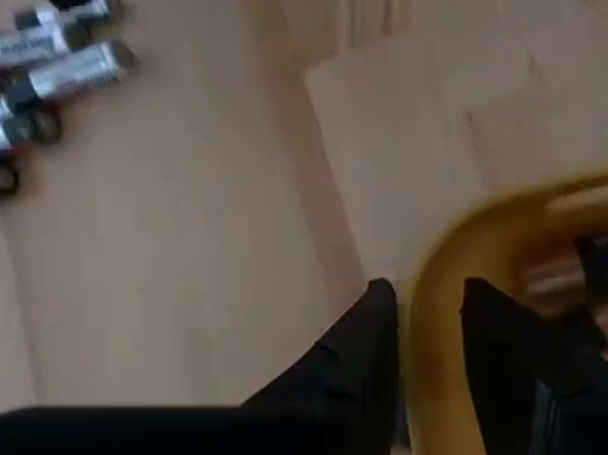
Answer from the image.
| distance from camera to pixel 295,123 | 17 cm |
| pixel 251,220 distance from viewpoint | 17 cm |
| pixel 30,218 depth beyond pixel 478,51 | 6 cm |
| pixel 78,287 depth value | 20 cm |
